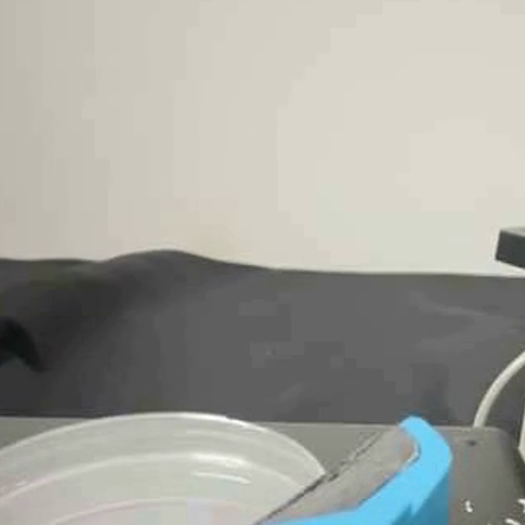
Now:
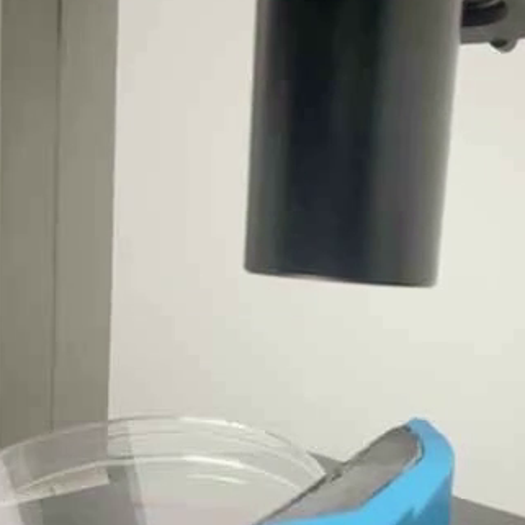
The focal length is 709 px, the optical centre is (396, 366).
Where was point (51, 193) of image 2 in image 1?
out of view
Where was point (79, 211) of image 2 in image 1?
out of view
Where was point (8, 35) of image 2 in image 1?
out of view
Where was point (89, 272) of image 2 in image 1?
out of view
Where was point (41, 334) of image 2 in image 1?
out of view
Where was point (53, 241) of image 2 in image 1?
out of view
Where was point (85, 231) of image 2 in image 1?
out of view
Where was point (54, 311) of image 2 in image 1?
out of view
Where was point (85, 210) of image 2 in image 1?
out of view
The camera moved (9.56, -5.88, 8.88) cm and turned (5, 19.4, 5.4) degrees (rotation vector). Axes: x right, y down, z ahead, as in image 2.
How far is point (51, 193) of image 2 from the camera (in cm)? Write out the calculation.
In image 1: out of view, so can't triangulate
Estimated depth ≈ 25.4 cm
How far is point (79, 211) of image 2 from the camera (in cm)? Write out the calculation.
In image 1: out of view, so can't triangulate
Estimated depth ≈ 26.2 cm
